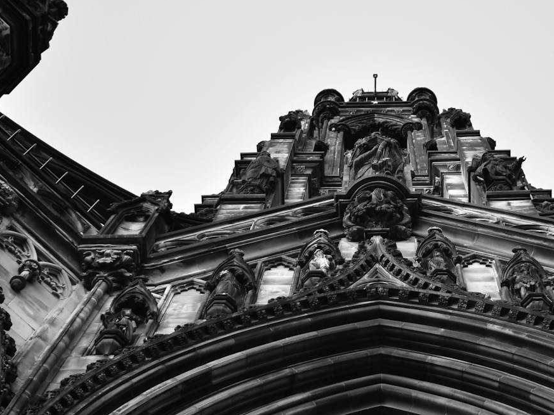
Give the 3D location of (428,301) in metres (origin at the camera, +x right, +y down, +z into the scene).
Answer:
(1.49, 0.93, 12.37)

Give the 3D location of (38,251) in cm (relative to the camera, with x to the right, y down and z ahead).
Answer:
(-264, 48, 1427)

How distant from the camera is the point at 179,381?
11206mm

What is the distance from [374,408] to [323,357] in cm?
70

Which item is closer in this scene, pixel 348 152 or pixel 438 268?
pixel 438 268

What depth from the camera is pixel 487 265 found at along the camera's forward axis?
14753mm

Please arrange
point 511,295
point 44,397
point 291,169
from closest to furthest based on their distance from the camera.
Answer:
point 44,397 < point 511,295 < point 291,169

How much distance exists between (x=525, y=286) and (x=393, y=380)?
2170 mm

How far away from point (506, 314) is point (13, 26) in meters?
13.8

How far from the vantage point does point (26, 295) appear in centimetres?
1333

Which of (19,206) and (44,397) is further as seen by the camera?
(19,206)

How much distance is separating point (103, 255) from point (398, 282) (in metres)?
3.54

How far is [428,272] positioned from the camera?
13721 millimetres

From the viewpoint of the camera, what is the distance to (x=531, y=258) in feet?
46.1

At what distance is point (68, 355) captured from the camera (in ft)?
40.1

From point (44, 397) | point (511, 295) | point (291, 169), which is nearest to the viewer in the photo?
point (44, 397)

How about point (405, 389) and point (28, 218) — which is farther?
point (28, 218)

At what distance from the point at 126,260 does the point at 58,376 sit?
281 cm

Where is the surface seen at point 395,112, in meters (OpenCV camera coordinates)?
(3.14, -2.53, 33.42)

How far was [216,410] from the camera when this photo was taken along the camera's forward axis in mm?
11184

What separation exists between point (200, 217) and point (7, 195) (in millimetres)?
6092

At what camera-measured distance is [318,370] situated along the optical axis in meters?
11.8

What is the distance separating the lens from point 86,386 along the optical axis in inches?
428
